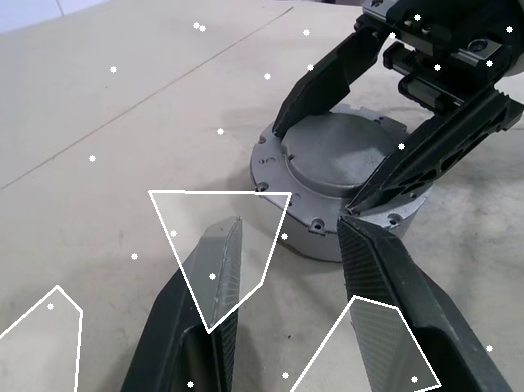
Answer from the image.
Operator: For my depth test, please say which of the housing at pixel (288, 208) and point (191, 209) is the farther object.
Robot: point (191, 209)
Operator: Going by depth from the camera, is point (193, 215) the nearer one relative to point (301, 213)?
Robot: no
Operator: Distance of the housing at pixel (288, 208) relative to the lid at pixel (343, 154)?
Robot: approx. 4.1 centimeters
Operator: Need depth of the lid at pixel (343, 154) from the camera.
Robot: approx. 15.8 centimeters
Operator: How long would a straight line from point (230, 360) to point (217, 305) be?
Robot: approx. 1.9 centimeters
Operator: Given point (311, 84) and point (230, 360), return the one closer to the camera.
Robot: point (230, 360)
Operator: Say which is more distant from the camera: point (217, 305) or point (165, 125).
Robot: point (165, 125)
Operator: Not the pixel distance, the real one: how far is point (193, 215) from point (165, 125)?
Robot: approx. 10.8 centimeters
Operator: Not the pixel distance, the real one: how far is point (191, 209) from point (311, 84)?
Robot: approx. 9.9 centimeters
